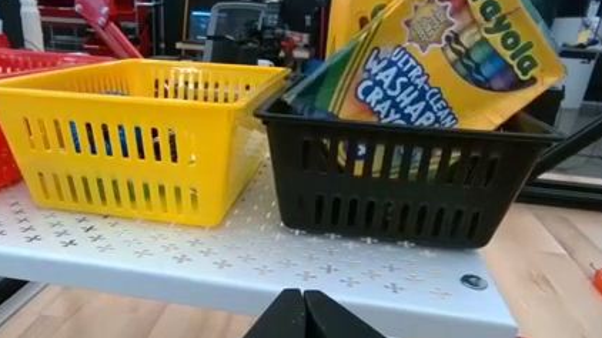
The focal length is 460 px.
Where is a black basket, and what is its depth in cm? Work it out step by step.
Location: (427, 206)
Edges: (273, 165), (524, 183)
Span in pixels = sqrt((524 - 273)^2 + (183 - 165)^2) = 252 px
Real span: about 9.7 cm
Distance = focal length * real span / span in pixels = 460 * 9.7 / 252 = 17.7 cm
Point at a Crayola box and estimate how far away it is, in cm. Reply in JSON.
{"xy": [450, 60], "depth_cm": 19.1}
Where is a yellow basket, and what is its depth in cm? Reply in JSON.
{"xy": [136, 131], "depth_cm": 18.2}
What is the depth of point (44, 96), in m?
0.179
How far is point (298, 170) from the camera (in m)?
0.184
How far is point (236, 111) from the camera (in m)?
0.174
